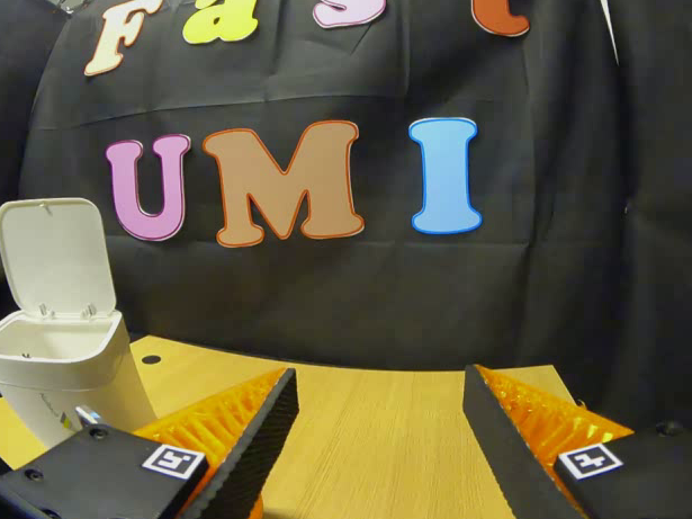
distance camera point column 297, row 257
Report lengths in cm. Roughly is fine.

About 85 centimetres

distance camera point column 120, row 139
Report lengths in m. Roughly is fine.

About 0.83 metres

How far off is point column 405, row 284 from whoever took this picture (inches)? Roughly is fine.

About 32 inches

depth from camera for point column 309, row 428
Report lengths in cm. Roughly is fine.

About 60 centimetres

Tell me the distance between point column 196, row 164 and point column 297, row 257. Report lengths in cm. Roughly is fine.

About 36 centimetres

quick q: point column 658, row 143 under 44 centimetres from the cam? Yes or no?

No

